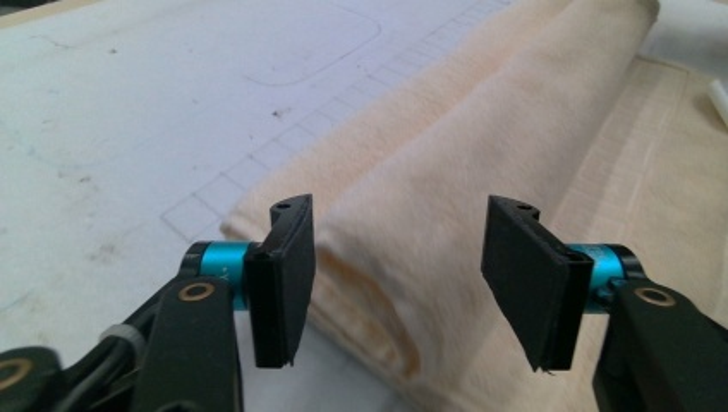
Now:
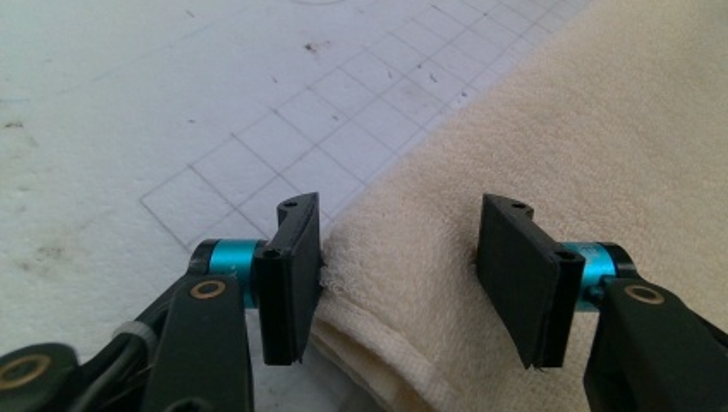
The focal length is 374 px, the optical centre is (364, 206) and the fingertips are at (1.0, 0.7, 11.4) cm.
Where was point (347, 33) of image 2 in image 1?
[303, 101]
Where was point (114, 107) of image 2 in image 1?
[145, 163]
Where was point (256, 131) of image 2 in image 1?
[238, 169]
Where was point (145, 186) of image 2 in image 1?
[164, 208]
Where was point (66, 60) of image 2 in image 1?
[115, 138]
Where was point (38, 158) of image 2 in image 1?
[99, 197]
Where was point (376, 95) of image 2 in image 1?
[322, 139]
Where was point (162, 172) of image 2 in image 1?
[175, 199]
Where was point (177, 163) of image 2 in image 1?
[185, 193]
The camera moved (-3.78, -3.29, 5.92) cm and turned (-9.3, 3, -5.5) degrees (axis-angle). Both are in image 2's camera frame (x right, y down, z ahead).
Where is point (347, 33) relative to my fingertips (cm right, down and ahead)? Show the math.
Match in image 1: (303, 101)
Lens distortion: small
Corrected for the turn = (303, 101) rotated by (9.3, -3, 5.5) degrees = (292, 23)
Disparity in x = 292 - 347 = -55 px
Pixels from centre = 292 - 364 = -72 px
Depth = (focal length × move right - pixels from centre × move ahead) / disparity = (374 × (-3.78) - (-72) × 5.92) / (-55) = (-1413.72 - (-426.24)) / (-55) = -987.48 / (-55) = 18.0 cm
Right of the camera = (x - centre x) × depth / focal length = (347 - 364) × 18.0 / 374 = -0.8 cm
Down from the camera = (y - centre y) × depth / focal length = (33 - 206) × 18.0 / 374 = -8.3 cm
From the fingertips = (right, down, depth) - fingertips = (-0.8, -8.3, 18.0) - (1.0, 0.7, 11.4) = (-1.8, -9.0, 6.6) cm
Between the fingers? no
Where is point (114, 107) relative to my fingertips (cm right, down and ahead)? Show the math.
Match in image 1: (145, 163)
Lens distortion: small
Corrected for the turn = (145, 163) rotated by (9.3, -3, 5.5) degrees = (117, 74)
Disparity in y = 74 - 107 = -33 px
Pixels from centre = 74 - 206 = -132 px
Depth = (focal length × move down - pixels from centre × move ahead) / disparity = (374 × (-3.29) - (-132) × 5.92) / (-33) = (-1230.46 - (-781.44)) / (-33) = -449.02 / (-33) = 13.6 cm
Right of the camera = (x - centre x) × depth / focal length = (114 - 364) × 13.6 / 374 = -9.1 cm
Down from the camera = (y - centre y) × depth / focal length = (107 - 206) × 13.6 / 374 = -3.6 cm
From the fingertips = (right, down, depth) - fingertips = (-9.1, -3.6, 13.6) - (1.0, 0.7, 11.4) = (-10.1, -4.3, 2.2) cm
Between the fingers? no
